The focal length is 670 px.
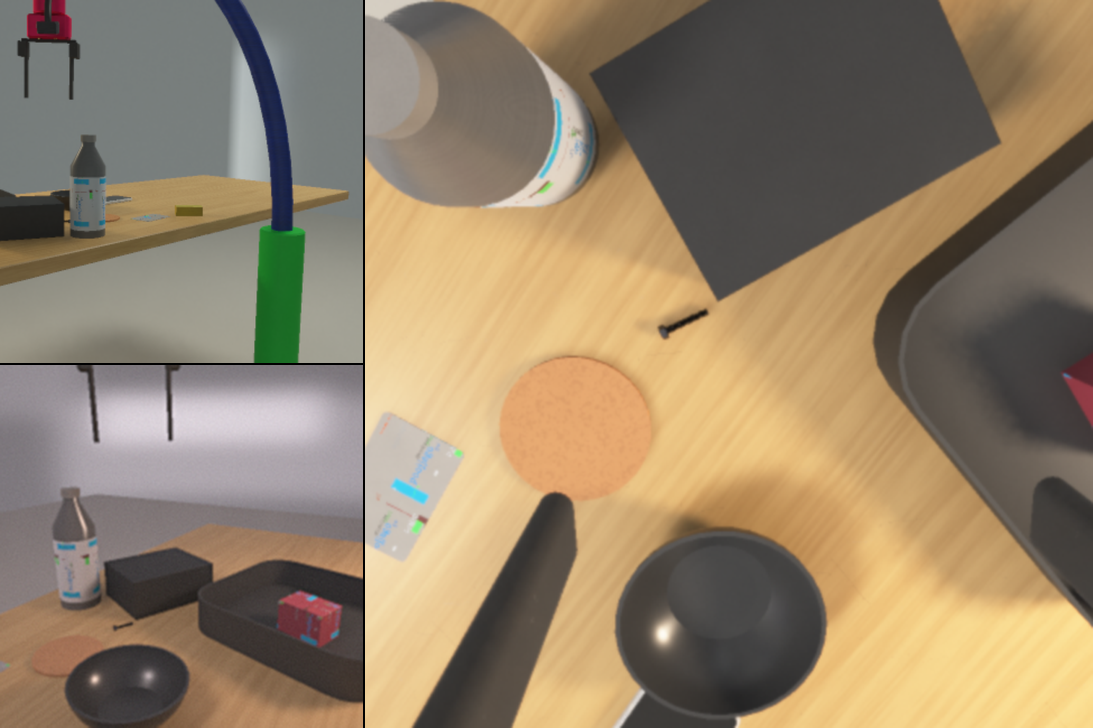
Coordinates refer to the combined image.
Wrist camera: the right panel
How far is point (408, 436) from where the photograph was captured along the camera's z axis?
0.40 metres

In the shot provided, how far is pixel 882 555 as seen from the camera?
1.424ft

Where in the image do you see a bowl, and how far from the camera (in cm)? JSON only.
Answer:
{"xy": [719, 622], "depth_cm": 43.6}

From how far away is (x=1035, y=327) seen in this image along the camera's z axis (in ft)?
1.31

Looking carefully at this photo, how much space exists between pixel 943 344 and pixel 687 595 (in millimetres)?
223

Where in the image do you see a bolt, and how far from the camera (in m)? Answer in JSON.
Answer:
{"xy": [681, 323], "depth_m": 0.388}

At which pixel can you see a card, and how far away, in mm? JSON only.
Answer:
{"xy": [395, 486], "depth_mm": 408}

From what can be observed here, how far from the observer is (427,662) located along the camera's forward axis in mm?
438

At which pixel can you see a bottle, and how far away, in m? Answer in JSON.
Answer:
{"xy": [454, 109], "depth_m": 0.202}

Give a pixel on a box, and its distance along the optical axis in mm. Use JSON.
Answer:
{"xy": [794, 111], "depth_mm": 308}

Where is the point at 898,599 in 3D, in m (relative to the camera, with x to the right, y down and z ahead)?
(0.110, 0.153, 0.442)

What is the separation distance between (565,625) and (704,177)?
300 millimetres

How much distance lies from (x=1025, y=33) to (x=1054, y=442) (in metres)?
0.24

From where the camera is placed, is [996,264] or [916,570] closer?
[996,264]

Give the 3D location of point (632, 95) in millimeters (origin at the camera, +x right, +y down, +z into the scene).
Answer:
(-44, -122, 303)

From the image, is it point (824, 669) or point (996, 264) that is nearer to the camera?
point (996, 264)

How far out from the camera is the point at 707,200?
0.32m

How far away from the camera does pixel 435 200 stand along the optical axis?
0.777 ft

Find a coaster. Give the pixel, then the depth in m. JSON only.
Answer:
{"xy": [575, 428], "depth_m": 0.401}

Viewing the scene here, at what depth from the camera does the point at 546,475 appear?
1.336ft

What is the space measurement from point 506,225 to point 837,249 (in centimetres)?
18.8

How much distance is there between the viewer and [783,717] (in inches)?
18.08
